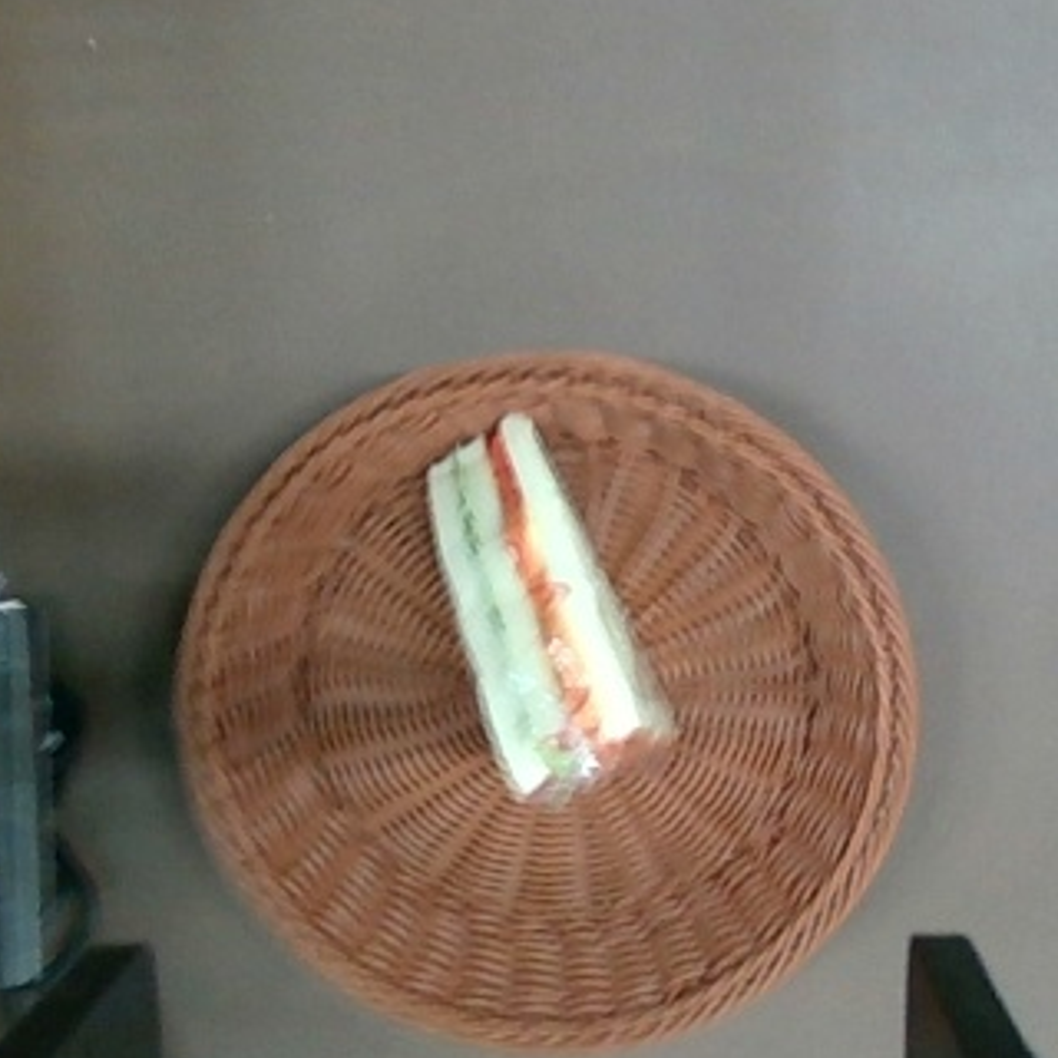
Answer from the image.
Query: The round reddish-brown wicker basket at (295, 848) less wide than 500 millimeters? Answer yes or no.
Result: yes
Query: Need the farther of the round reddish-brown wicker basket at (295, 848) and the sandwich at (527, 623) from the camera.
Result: round reddish-brown wicker basket
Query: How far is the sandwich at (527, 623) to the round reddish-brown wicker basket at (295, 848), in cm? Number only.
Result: 17.2
